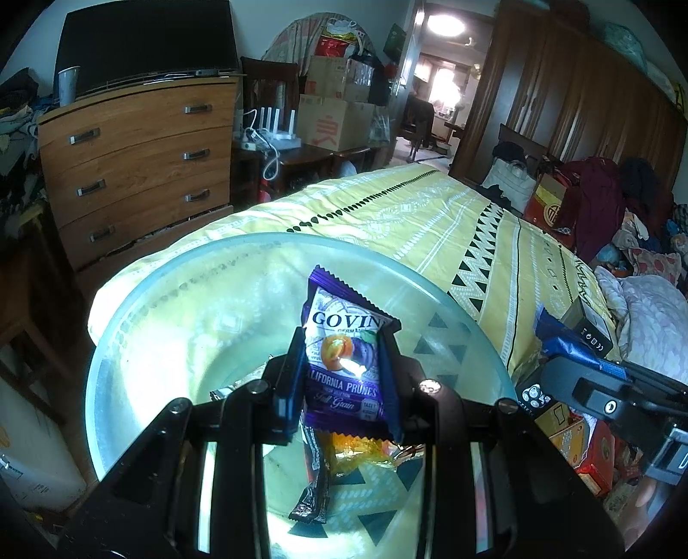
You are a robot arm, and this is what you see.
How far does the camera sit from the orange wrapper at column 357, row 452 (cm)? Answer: 20.4 centimetres
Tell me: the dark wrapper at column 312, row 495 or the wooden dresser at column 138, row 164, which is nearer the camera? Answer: the dark wrapper
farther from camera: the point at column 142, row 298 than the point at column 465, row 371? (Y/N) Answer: N
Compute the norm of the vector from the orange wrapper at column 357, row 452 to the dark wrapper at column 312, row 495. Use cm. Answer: 6.0 centimetres
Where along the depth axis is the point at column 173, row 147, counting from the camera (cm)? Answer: 72.6 centimetres
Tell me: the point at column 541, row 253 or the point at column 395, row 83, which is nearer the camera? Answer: the point at column 541, row 253
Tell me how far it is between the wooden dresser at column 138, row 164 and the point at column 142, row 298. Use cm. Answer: 81.1 centimetres
